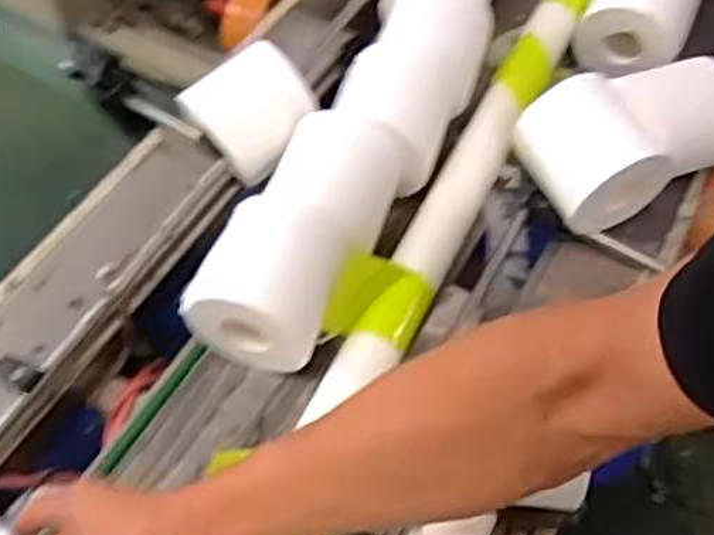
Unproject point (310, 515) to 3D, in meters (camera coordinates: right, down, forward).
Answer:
(-0.025, 0.134, 0.454)

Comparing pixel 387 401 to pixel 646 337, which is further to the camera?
pixel 387 401

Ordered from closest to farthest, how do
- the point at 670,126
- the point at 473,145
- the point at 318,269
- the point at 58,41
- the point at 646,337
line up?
1. the point at 646,337
2. the point at 318,269
3. the point at 670,126
4. the point at 473,145
5. the point at 58,41

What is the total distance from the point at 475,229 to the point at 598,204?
122 mm

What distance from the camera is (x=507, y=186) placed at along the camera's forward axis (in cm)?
78.4

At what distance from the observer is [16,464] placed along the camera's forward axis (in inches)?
27.48

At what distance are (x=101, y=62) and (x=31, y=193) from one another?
0.882 m

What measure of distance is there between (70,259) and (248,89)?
22.2cm

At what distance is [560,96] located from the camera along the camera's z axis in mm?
718

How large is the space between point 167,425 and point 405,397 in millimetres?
282

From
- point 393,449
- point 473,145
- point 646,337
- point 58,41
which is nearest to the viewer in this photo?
point 646,337

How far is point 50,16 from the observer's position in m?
1.707

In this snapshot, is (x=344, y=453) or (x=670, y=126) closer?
(x=344, y=453)

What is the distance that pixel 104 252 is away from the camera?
0.761 m

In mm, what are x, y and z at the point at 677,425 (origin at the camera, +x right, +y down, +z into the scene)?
(140, 68, 364)

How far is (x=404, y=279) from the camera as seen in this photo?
0.680 metres

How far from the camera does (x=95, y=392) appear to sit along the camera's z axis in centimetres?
73.7

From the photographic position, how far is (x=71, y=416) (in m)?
0.719

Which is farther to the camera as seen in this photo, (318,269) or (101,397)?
(101,397)

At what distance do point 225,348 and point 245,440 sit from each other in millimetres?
76

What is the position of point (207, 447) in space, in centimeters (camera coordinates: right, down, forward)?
(-11.5, 13.8, 64.4)

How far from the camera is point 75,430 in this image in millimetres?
720

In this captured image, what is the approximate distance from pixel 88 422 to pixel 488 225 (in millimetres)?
405
